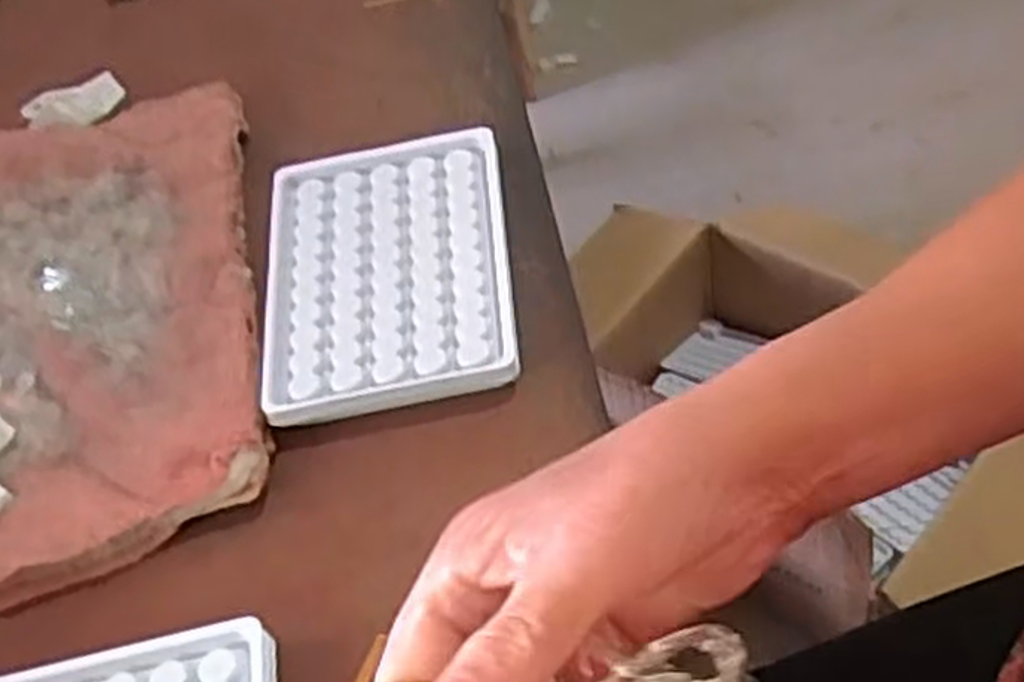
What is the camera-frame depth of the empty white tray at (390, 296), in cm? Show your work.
Edge pixels: (390, 144), (390, 409)
Actual size parallel to the image plane ≈ 10.4 cm
Size in the image = 409 - 144 = 265 px
Focal length ≈ 1100 px
Distance = focal length * actual size / size in the image = 1100 * 10.4 / 265 = 43.2 cm
